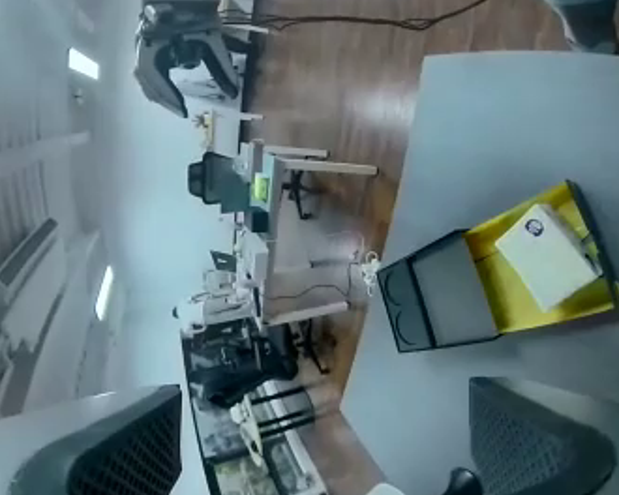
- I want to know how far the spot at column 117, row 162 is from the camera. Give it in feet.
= 11.3
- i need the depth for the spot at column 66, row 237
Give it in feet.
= 10.4
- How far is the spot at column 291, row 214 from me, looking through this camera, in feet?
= 10.2
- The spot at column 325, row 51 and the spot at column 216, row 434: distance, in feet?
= 15.2
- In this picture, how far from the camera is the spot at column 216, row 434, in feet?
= 11.0
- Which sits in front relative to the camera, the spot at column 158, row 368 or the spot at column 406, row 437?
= spot at column 406, row 437
